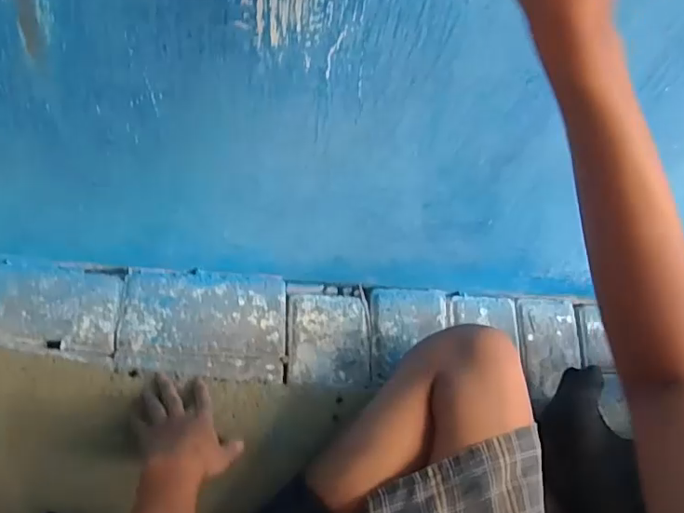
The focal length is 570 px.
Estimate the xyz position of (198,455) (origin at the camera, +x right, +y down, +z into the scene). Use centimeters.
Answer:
(-12.6, 18.2, 48.8)

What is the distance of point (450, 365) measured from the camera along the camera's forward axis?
1.974 ft

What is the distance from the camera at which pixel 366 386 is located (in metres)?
0.703

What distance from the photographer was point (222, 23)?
1.274ft

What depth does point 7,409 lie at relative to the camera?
0.571 m

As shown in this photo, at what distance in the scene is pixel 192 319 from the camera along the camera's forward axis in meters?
0.698

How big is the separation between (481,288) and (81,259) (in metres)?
0.548

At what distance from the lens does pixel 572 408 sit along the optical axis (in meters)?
0.662

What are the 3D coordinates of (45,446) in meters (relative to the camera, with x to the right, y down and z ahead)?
(-0.333, 0.222, 0.566)

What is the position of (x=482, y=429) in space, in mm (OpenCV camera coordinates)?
(145, 169, 544)

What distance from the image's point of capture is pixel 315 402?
67.6cm

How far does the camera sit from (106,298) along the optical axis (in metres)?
0.689

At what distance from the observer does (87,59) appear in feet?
1.334

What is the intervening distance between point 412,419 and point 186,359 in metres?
0.286

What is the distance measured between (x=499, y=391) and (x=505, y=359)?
40 millimetres
